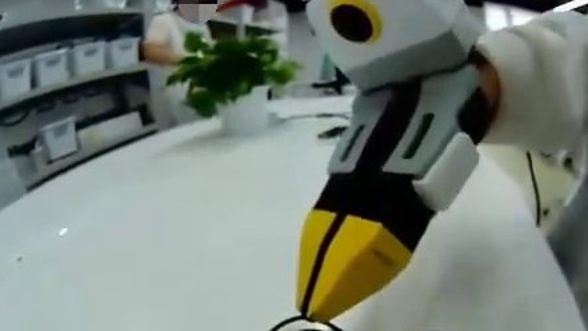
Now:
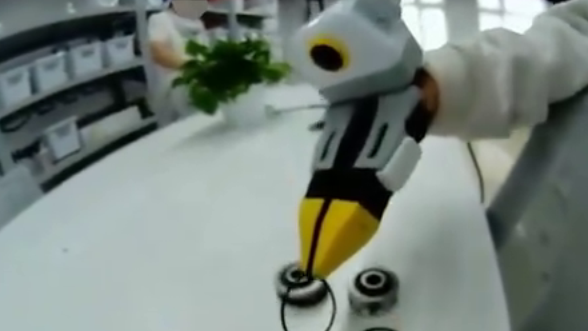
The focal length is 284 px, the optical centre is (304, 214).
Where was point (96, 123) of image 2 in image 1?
[95, 126]
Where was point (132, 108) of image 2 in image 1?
[133, 114]
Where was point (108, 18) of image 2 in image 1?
[115, 18]
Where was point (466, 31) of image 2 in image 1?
hidden
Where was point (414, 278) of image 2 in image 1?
out of view
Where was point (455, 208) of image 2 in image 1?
[514, 238]
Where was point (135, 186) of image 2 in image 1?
[112, 191]
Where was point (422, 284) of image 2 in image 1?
out of view
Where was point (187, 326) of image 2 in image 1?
out of view
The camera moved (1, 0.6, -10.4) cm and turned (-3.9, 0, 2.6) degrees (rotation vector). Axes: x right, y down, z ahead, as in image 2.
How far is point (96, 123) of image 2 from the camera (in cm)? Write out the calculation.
Match in image 1: (95, 126)
Lens distortion: too large to triangulate
Depth ≈ 181.9 cm
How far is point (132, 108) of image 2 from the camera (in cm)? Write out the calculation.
Match in image 1: (133, 114)
Lens distortion: too large to triangulate
Depth ≈ 212.7 cm
